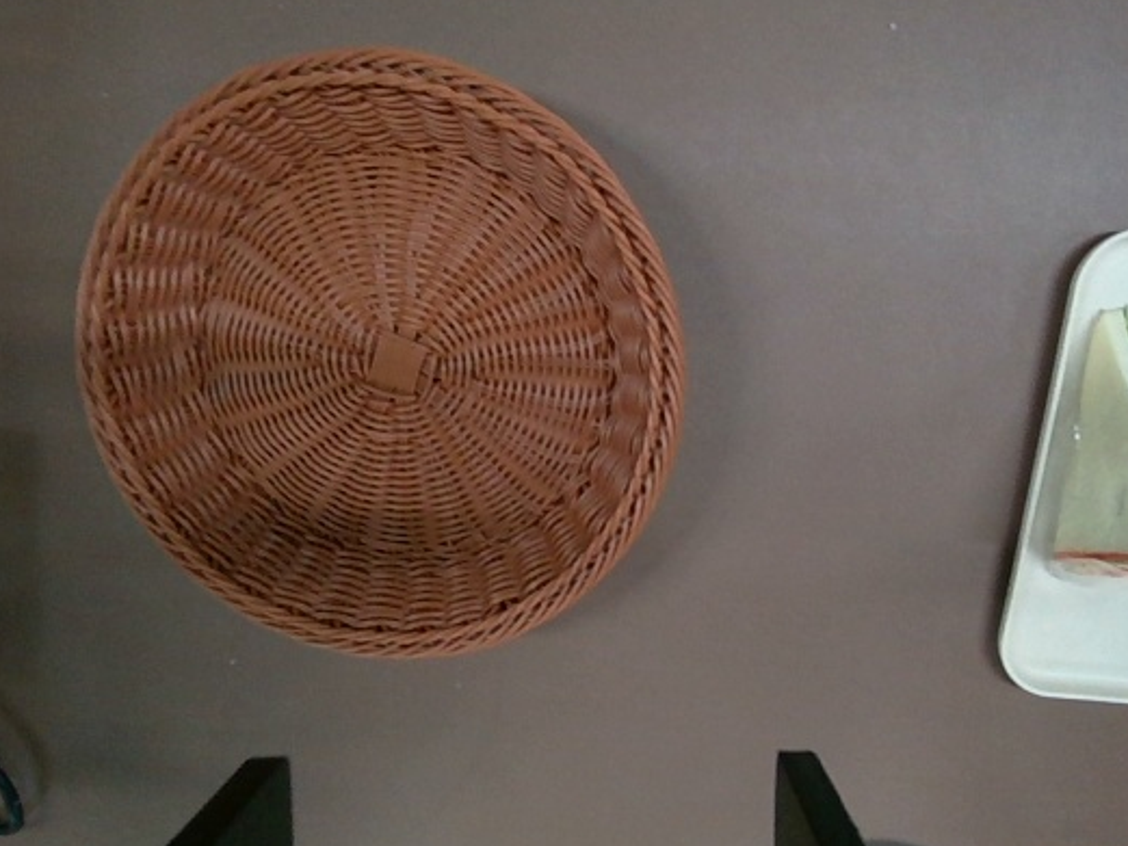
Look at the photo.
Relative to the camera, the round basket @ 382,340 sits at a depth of 0.439 m.
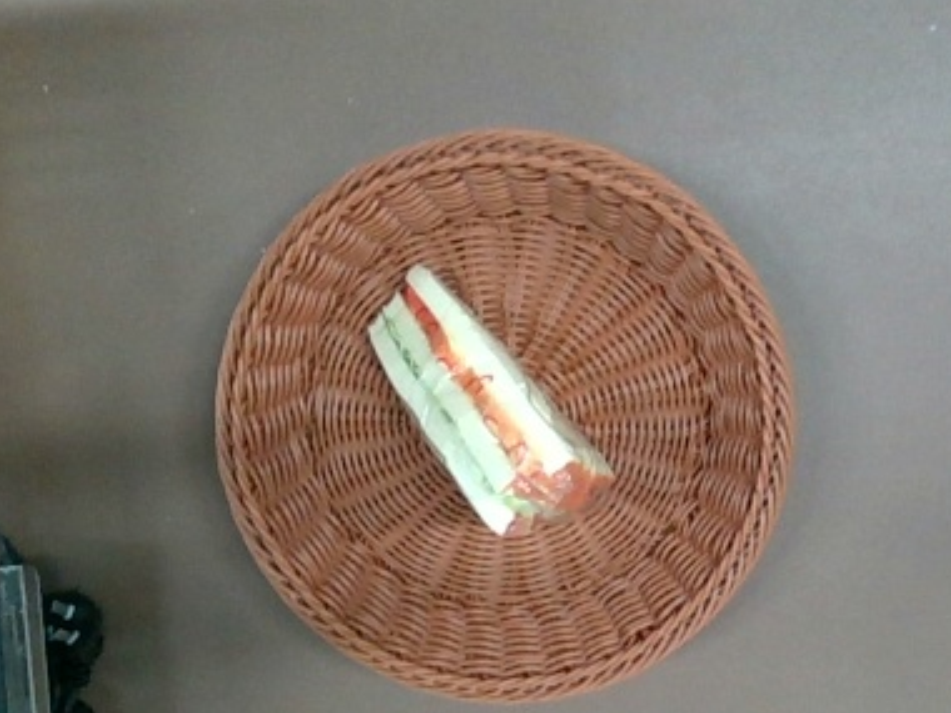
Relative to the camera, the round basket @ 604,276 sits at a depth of 0.517 m.
